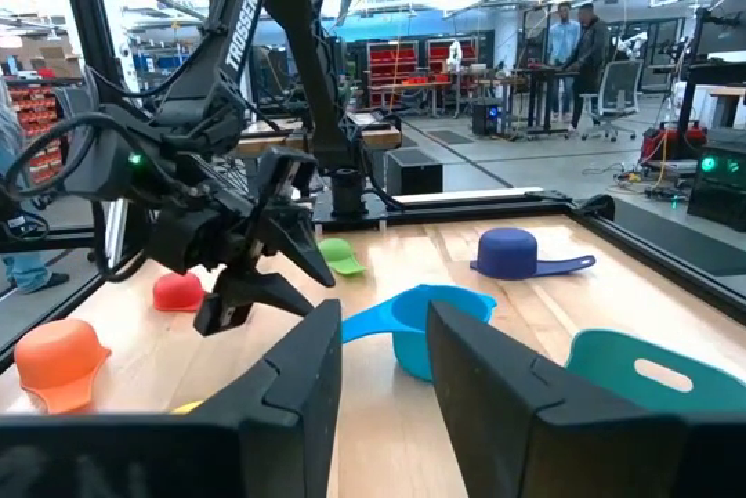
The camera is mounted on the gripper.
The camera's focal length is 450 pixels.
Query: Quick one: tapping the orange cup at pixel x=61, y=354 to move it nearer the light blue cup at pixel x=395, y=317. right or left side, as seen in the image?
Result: Left
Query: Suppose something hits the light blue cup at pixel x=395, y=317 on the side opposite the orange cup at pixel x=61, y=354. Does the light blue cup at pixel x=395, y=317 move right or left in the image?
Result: Left
